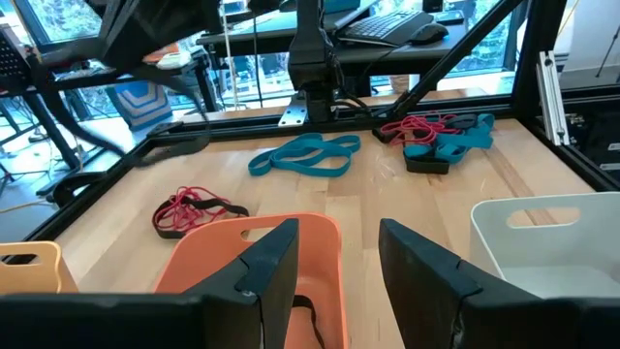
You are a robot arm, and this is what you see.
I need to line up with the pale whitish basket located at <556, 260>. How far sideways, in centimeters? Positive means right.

21.5

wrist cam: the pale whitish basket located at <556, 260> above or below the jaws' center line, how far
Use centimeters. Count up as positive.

-11.5

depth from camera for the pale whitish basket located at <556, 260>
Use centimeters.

28.8

